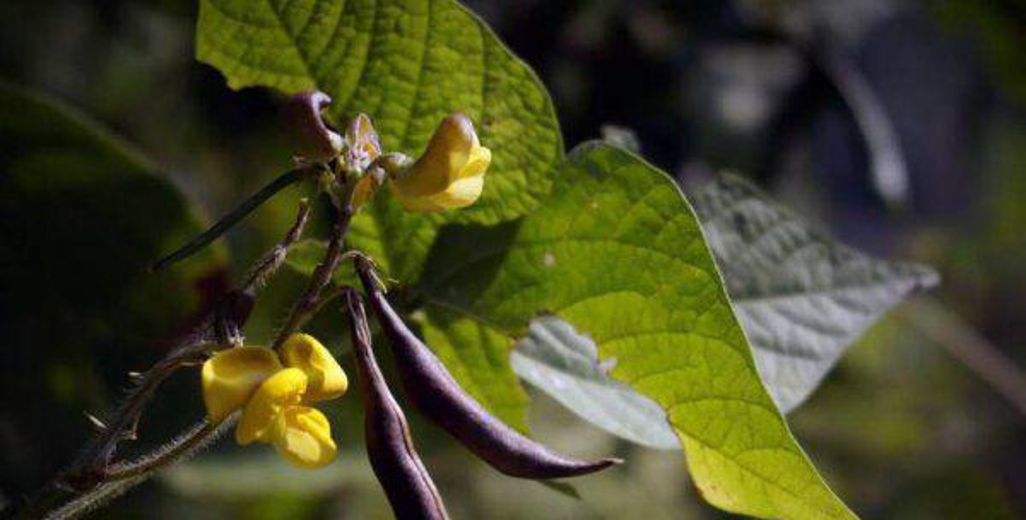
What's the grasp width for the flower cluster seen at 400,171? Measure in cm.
approx. 1.7 cm
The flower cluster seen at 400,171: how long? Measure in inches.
approx. 1.0 in
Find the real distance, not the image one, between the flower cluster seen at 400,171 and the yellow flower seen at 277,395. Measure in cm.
approx. 3.7 cm
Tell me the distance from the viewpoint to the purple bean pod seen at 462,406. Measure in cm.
approx. 27.3 cm
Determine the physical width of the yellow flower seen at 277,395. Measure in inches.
approx. 0.7 in
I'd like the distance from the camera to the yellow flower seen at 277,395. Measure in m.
approx. 0.261 m
